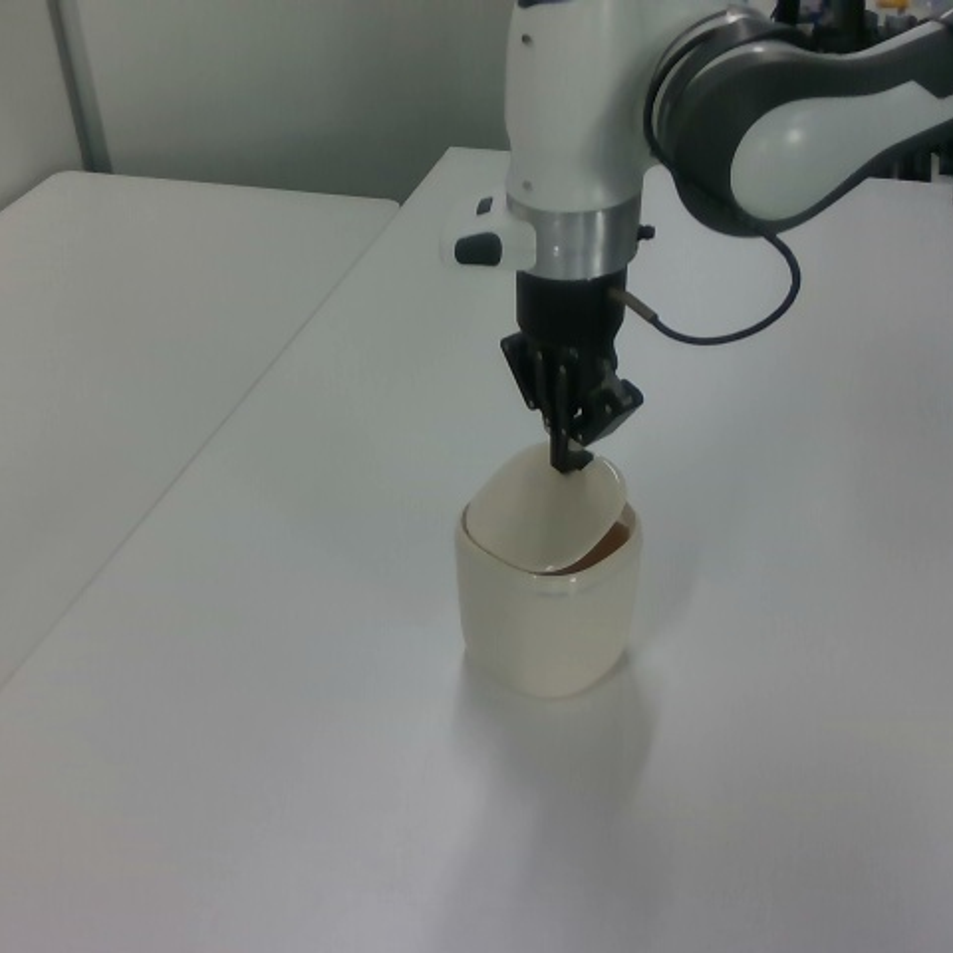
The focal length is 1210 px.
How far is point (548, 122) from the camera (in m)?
0.717
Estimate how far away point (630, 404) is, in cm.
82.7
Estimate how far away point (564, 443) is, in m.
0.895
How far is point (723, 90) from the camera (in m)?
0.645
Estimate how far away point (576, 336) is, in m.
0.810
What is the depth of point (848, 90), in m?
0.640
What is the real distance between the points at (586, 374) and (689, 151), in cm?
20.5
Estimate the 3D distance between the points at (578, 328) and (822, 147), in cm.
20.6
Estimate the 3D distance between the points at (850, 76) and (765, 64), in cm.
4.4
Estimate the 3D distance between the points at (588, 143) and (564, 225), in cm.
5.4
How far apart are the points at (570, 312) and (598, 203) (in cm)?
8.1
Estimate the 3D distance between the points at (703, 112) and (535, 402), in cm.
29.5
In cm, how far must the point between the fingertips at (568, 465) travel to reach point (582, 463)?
1.9
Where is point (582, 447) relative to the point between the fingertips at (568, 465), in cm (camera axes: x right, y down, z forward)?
0.6, -1.3, -2.6
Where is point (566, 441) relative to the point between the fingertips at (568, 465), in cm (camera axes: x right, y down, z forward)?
-0.6, -1.7, -2.9
